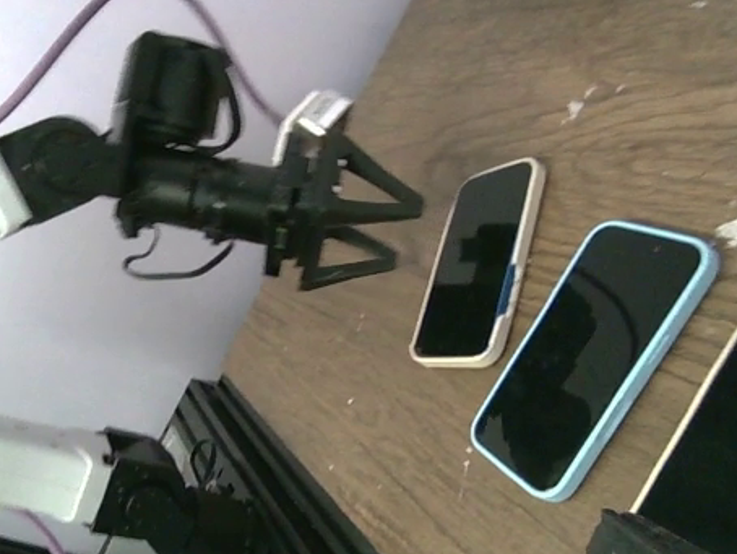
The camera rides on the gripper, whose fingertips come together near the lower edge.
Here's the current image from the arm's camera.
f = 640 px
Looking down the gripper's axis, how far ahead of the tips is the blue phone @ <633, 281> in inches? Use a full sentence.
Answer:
The blue phone lies ahead of the gripper tips, along the gripper axis, by 9.3 inches.
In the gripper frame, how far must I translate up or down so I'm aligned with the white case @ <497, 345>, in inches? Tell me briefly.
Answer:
You'd move 4.3 inches down.
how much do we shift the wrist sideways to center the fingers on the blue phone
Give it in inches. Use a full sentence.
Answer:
Taken left-right from the claw, the blue phone is located 7.0 inches right.
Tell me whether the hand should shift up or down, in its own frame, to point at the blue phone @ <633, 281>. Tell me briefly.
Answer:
Move the gripper down.
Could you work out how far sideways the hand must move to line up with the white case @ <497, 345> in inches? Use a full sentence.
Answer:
The side-to-side move that centers the gripper on the white case @ <497, 345> is 5.1 inches right.
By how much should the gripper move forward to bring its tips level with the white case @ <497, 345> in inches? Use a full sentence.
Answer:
The forward distance from the fingertips along the approach axis to the white case @ <497, 345> is 11.2 inches.
